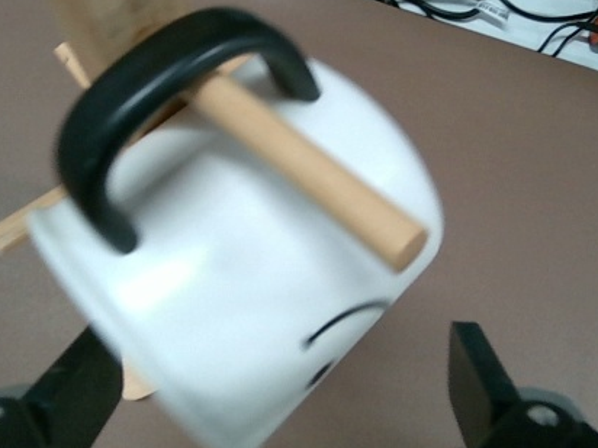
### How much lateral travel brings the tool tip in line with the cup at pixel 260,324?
0.3 cm left

